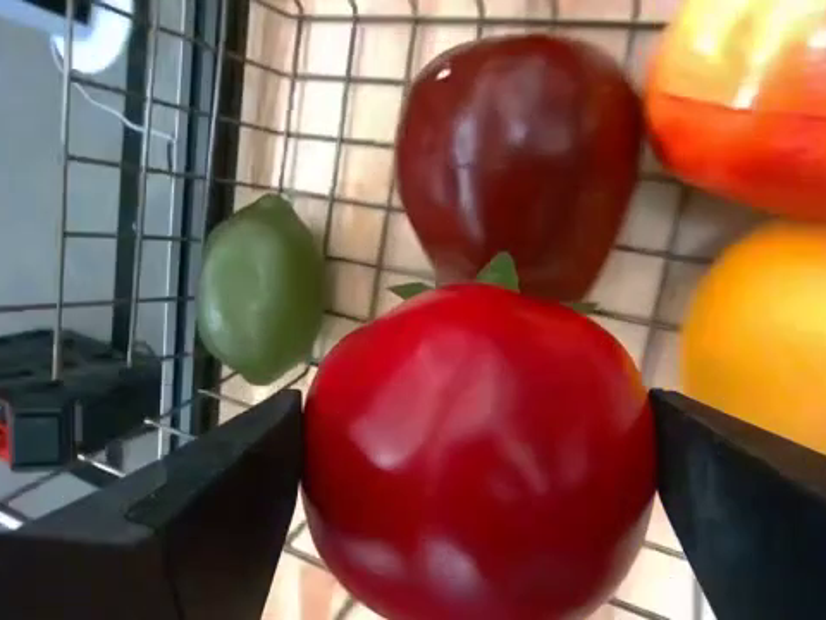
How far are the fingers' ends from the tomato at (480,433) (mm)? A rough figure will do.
Roughly 27 millimetres.
